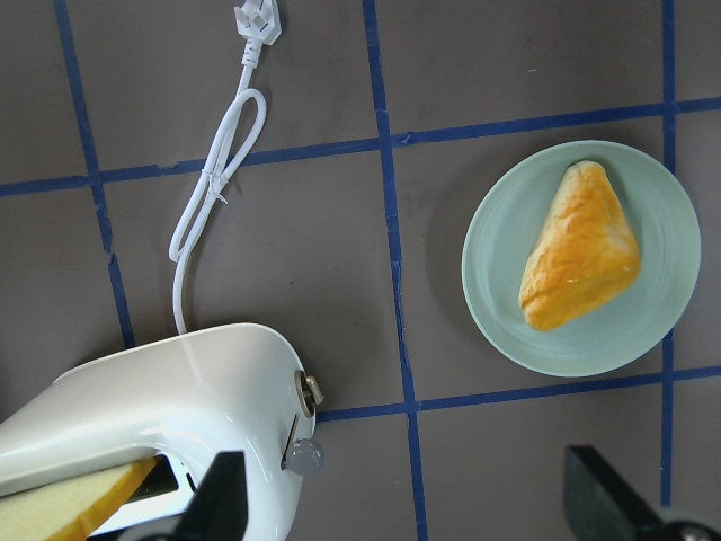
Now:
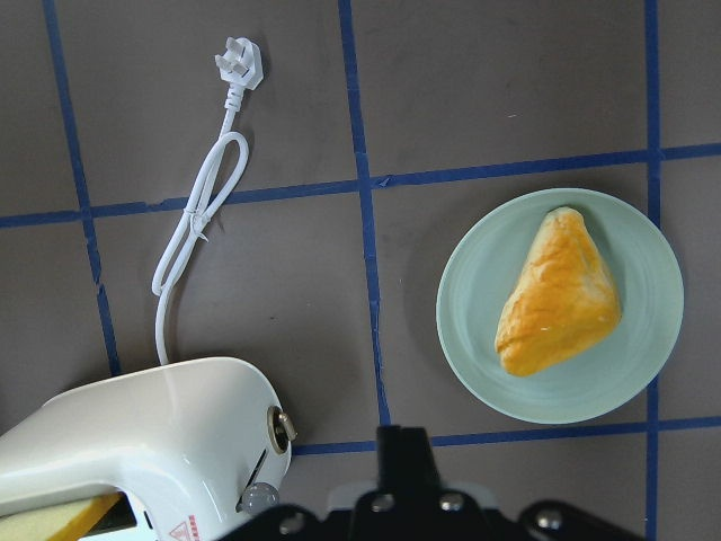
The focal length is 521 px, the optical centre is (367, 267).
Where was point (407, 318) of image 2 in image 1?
[429, 278]
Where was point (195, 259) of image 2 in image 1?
[212, 224]
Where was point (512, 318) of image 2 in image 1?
[537, 272]
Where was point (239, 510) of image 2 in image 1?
[284, 468]
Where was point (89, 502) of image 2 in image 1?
[128, 467]
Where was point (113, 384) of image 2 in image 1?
[132, 355]
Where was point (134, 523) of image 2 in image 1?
[175, 487]
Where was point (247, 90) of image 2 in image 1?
[264, 45]
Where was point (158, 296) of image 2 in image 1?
[175, 263]
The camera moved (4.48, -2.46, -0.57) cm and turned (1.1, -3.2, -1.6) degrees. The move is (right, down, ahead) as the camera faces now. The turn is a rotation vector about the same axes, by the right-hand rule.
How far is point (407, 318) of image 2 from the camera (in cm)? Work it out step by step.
Same point in image 1: (429, 278)
Lens distortion: small
With the camera's turn undone = (429, 278) rotated by (-1.1, 3.2, 1.6) degrees = (458, 290)
Shift in x = 458 - 407 = 51 px
Pixels from centre = 458 - 367 = 91 px
Depth = (focal length * move right - pixels from centre * move ahead) / shift = (521 * 4.48 - 91 * (-0.57)) / 51 = (2334.08 - (-51.87)) / 51 = 2385.95 / 51 = 46.8 cm
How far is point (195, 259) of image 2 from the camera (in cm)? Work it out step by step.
Same point in image 1: (212, 224)
Lens distortion: small
With the camera's turn undone = (212, 224) rotated by (-1.1, 3.2, 1.6) degrees = (244, 231)
Shift in x = 244 - 195 = 49 px
Pixels from centre = 244 - 367 = -123 px
Depth = (focal length * move right - pixels from centre * move ahead) / shift = (521 * 4.48 - (-123) * (-0.57)) / 49 = (2334.08 - 70.11) / 49 = 2263.97 / 49 = 46.2 cm
